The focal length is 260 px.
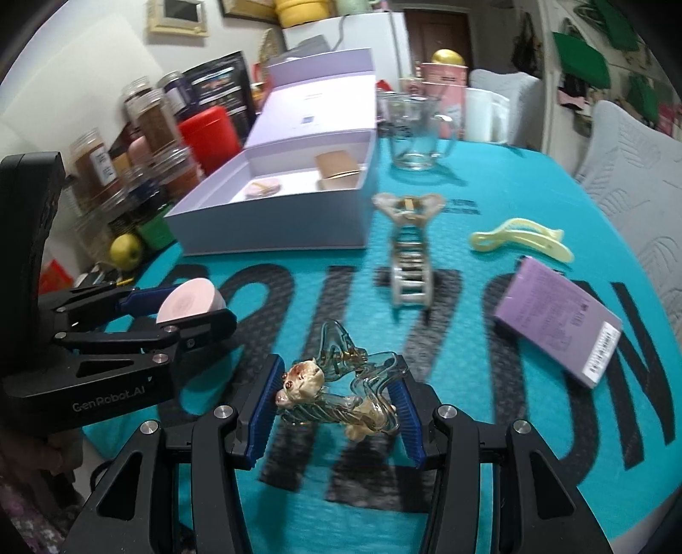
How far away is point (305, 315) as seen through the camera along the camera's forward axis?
190 millimetres

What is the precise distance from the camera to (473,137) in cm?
40.2

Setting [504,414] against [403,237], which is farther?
[403,237]

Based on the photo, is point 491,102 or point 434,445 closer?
point 434,445

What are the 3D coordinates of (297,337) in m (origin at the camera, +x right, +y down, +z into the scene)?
(-0.026, 0.032, 0.177)

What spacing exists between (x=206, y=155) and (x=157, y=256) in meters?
0.187

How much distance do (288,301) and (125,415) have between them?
0.570ft

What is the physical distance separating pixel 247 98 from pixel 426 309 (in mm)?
527

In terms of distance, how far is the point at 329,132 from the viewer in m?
0.349

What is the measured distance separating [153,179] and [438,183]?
421 mm

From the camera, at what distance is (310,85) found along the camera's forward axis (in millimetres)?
409

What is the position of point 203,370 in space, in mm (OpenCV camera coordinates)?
(-96, 58, 168)

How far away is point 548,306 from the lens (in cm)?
12.6

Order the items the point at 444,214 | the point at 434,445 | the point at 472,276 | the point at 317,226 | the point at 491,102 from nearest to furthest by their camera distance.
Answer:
the point at 434,445
the point at 472,276
the point at 317,226
the point at 444,214
the point at 491,102

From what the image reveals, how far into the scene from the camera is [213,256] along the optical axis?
10.53 inches

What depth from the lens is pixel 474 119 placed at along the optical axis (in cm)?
37.5

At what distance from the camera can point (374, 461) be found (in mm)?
113

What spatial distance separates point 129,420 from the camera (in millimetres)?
142

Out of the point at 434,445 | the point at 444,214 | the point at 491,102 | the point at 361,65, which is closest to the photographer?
the point at 434,445

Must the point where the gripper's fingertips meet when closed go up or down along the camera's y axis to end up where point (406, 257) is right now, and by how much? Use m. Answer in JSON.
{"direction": "up", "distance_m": 0.060}

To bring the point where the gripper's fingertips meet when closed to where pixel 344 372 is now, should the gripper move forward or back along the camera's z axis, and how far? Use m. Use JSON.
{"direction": "back", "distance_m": 0.029}

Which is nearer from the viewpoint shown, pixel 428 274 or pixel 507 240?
pixel 428 274

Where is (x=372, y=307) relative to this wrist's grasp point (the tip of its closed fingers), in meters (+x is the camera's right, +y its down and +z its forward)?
(0.025, -0.025, 0.055)

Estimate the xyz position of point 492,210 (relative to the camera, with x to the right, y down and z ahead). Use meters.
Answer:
(0.175, -0.089, 0.245)

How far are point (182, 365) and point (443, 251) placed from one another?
234mm

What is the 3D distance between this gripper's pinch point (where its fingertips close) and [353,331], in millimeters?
46

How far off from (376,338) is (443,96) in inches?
18.73
